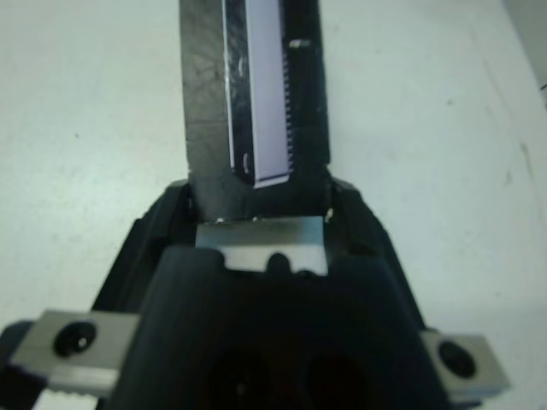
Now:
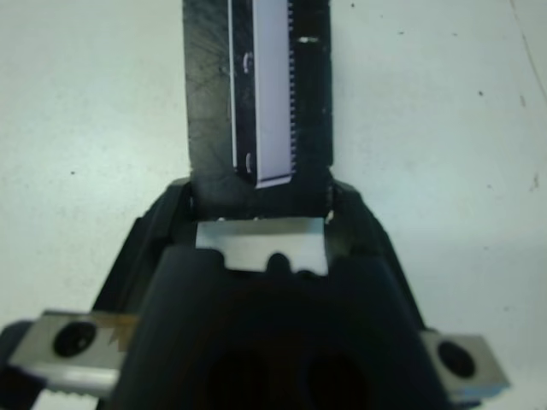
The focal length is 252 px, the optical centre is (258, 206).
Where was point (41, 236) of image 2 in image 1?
[57, 173]
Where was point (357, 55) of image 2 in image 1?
[332, 65]
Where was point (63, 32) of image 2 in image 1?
[101, 27]
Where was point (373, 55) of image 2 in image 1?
[346, 66]
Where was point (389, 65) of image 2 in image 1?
[358, 74]
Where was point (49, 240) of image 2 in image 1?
[63, 177]
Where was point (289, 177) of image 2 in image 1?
moved
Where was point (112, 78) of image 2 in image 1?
[135, 62]
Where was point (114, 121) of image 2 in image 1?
[132, 92]
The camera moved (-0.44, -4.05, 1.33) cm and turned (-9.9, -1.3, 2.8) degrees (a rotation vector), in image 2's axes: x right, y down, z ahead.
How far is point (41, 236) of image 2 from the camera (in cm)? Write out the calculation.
Match in image 1: (57, 173)
Lens distortion: small
With the camera's turn undone = (57, 173) rotated by (9.9, 1.3, -2.8) degrees = (57, 138)
Disparity in y = 138 - 236 = -98 px
Pixels from centre = 138 - 206 = -68 px
Depth = (focal length * move down - pixels from centre * move ahead) / disparity = (252 * (-4.05) - (-68) * 1.33) / (-98) = (-1020.6 - (-90.44)) / (-98) = -930.16 / (-98) = 9.5 cm
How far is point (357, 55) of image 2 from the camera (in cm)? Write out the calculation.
Match in image 1: (332, 65)
Lens distortion: small
With the camera's turn undone = (332, 65) rotated by (9.9, 1.3, -2.8) degrees = (339, -5)
Disparity in y = -5 - 55 = -60 px
Pixels from centre = -5 - 206 = -211 px
Depth = (focal length * move down - pixels from centre * move ahead) / disparity = (252 * (-4.05) - (-211) * 1.33) / (-60) = (-1020.6 - (-280.63)) / (-60) = -739.97 / (-60) = 12.3 cm
